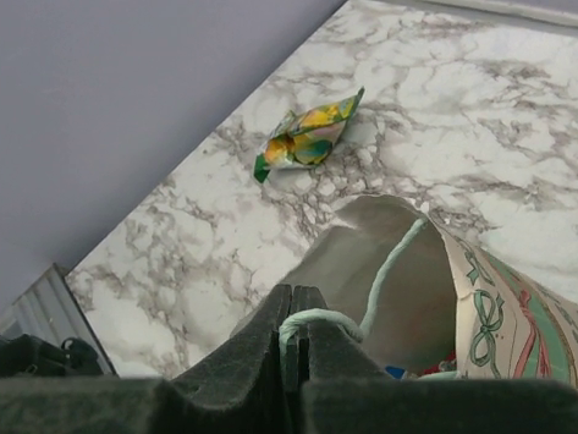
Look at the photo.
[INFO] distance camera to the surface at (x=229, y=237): 67 cm
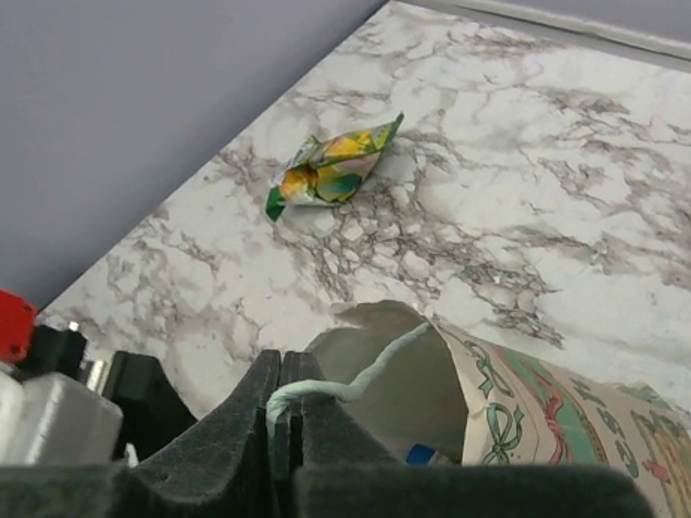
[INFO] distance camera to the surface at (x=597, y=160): 60 cm
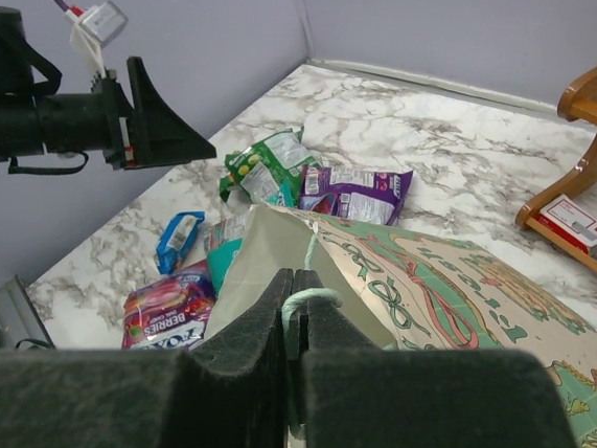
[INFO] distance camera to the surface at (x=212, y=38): 79 cm
